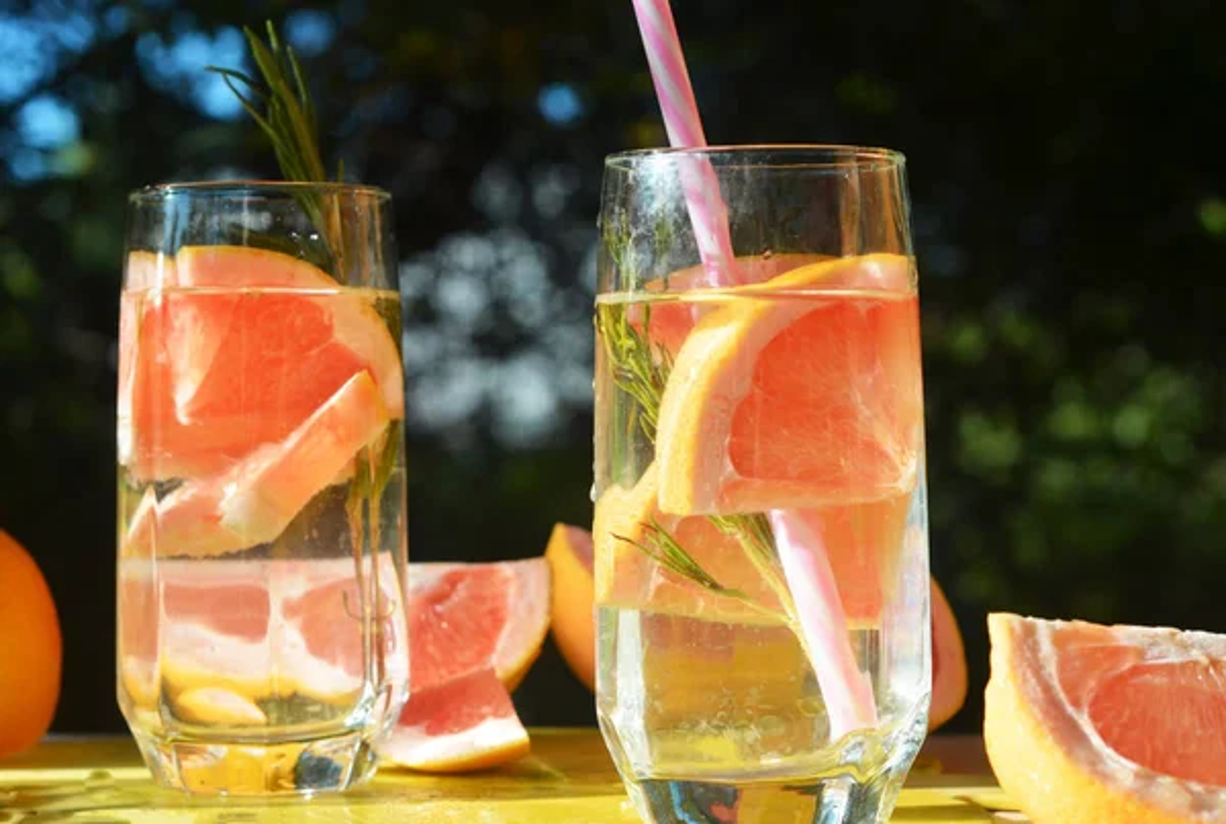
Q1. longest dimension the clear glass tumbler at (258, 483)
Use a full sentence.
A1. The overall length of the clear glass tumbler at (258, 483) works out to 14 centimeters.

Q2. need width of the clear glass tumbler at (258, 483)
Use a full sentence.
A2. The real width of the clear glass tumbler at (258, 483) is roughly 6 centimeters.

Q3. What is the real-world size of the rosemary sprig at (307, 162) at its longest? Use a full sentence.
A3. Physically, the rosemary sprig at (307, 162) is about 16 centimeters in length.

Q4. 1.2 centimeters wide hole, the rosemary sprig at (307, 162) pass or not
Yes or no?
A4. No.

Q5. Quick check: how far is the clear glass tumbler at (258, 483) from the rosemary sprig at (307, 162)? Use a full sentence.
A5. A string stretched from the clear glass tumbler at (258, 483) to the rosemary sprig at (307, 162) would measure 9 centimeters.

